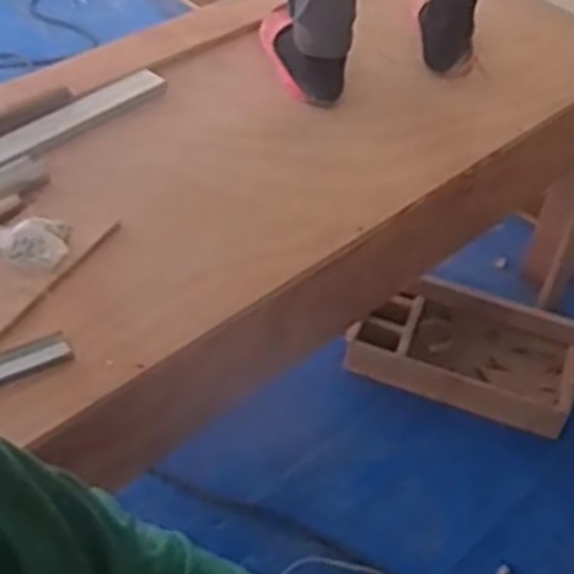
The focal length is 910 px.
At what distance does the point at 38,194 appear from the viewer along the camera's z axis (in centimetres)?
125.9

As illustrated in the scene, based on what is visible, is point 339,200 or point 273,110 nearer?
point 339,200

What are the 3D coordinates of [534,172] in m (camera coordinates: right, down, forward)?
(0.451, -0.209, 1.646)

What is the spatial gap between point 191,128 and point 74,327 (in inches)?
17.20

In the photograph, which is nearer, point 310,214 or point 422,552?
point 310,214

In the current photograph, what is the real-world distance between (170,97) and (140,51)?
0.11 meters

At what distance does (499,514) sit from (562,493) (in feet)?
0.42

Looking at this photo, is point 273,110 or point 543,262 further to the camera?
point 543,262

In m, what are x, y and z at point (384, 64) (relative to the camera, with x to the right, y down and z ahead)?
(0.175, -0.402, 1.613)

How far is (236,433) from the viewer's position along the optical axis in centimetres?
191.1

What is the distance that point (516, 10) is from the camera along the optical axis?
1.75 m

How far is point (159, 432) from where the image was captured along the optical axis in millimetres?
1200

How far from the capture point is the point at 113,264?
1204mm

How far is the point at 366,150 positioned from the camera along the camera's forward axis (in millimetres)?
1430

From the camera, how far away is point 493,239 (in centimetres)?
224.9

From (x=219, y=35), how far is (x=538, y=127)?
0.57 m

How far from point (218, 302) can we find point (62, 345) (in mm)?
206

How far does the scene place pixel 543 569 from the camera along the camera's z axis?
1.66m

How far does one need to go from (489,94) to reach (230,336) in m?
0.68

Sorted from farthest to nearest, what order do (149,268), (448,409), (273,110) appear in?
(448,409)
(273,110)
(149,268)

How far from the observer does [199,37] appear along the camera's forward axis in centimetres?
154.1

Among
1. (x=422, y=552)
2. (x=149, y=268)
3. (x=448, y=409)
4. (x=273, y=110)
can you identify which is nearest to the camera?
(x=149, y=268)

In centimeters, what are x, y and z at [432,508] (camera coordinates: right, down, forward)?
(26.0, 39.4, 167.5)
